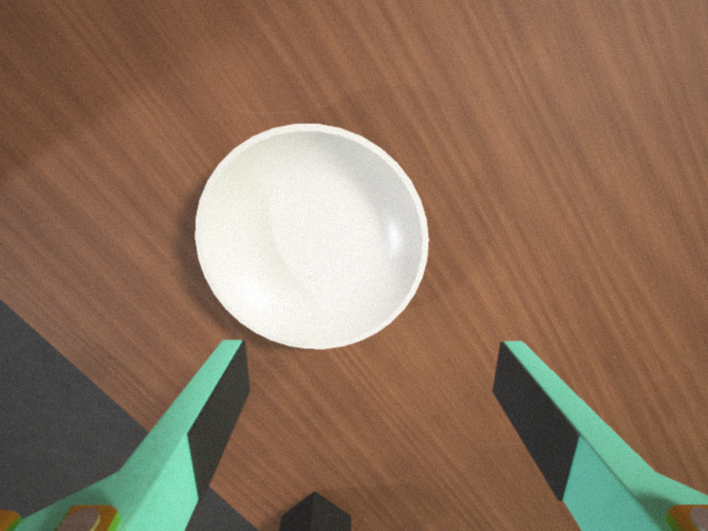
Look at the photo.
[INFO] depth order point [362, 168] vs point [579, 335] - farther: Point [579, 335].
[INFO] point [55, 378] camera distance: 1045 mm.
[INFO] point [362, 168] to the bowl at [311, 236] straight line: 47 mm.
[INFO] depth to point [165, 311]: 212 mm.
